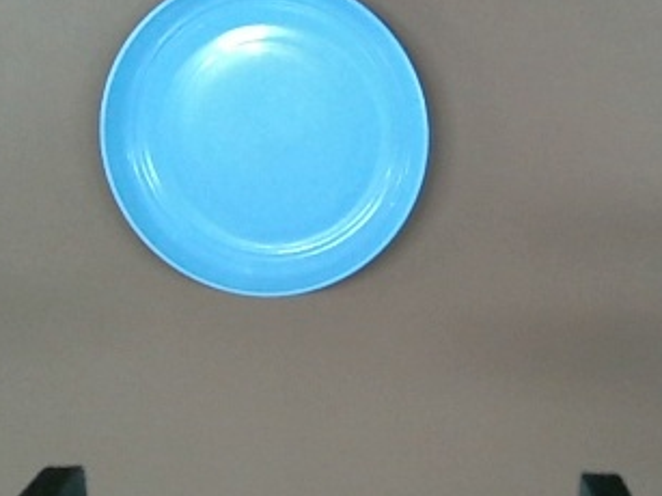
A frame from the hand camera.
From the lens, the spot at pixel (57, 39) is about 52 centimeters away.
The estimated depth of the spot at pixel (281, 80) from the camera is 51 centimeters.
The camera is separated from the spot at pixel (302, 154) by 52 centimeters.
